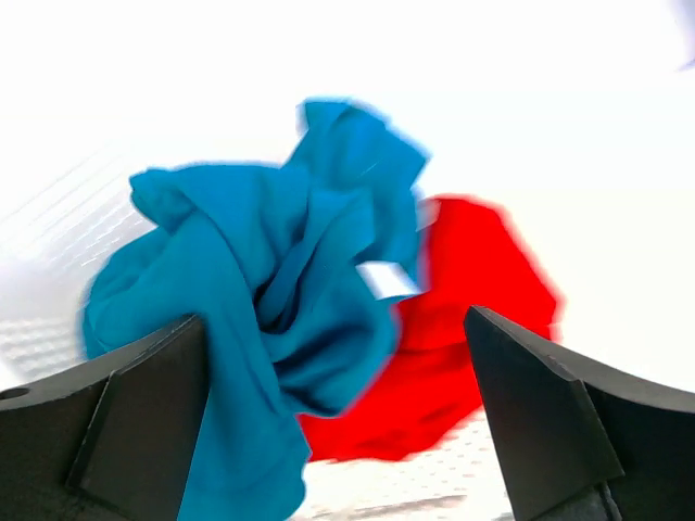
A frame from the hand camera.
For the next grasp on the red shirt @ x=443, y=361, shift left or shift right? Right
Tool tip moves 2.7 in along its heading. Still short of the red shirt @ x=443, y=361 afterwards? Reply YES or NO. NO
